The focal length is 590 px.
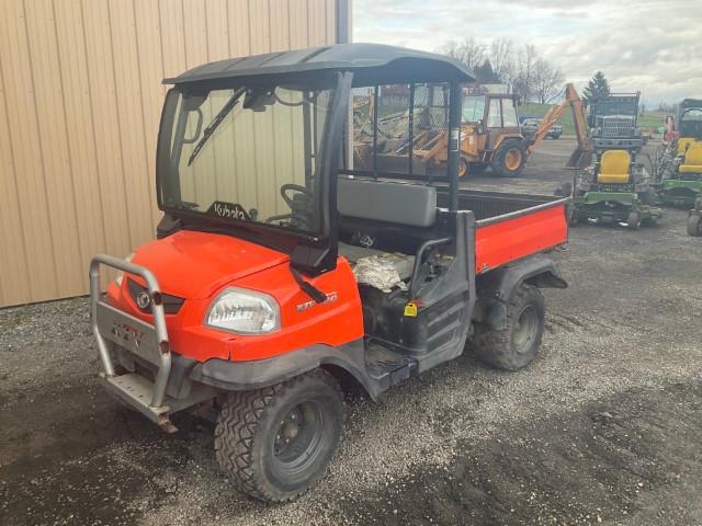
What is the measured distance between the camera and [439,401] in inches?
162

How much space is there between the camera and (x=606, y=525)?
289 centimetres

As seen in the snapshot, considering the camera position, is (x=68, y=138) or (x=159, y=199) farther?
(x=68, y=138)

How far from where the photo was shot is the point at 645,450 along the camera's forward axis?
3533mm

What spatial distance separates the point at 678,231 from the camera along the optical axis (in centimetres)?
1009

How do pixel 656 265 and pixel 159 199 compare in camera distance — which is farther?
pixel 656 265

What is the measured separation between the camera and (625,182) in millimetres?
10352

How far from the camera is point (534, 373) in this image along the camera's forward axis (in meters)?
4.63

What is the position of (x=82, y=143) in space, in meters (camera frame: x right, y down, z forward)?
(-2.75, -1.23, 6.01)

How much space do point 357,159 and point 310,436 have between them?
8.30 ft

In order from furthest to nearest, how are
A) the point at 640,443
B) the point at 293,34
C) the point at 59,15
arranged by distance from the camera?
1. the point at 293,34
2. the point at 59,15
3. the point at 640,443

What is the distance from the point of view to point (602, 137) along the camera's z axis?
523 inches

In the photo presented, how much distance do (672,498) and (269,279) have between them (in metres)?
2.41

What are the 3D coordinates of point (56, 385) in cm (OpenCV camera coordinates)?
(-219, 91, 436)

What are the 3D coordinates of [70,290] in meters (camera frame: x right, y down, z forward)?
(-2.98, 0.30, 6.24)

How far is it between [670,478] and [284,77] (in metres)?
3.04

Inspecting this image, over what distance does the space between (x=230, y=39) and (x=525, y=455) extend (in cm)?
534

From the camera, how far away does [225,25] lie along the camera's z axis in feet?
21.4

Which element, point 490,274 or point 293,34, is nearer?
point 490,274

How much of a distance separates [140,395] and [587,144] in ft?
43.0

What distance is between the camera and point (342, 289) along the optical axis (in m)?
3.16

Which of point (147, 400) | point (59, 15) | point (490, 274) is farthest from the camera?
point (59, 15)

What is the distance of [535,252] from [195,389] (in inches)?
115
